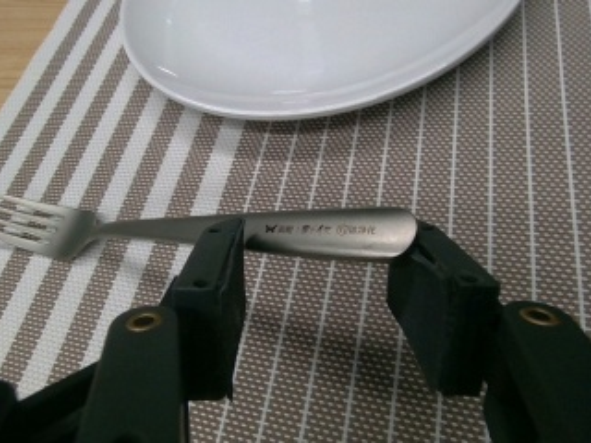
Let me know the depth of the white plate located at (x=311, y=45). Measure in m. Leave out the unit. 0.193
Okay, the steel fork located at (x=311, y=229) versus point (x=342, y=52): which one's closer to the camera? steel fork located at (x=311, y=229)
Please determine how far apart the white plate located at (x=311, y=45) and the striped placemat located at (x=543, y=185) are. Measure in m. Leave out the unit. 0.119
Estimate the camera's range to the striped placemat located at (x=543, y=185). Measure in m. Leave out the unit. 0.145
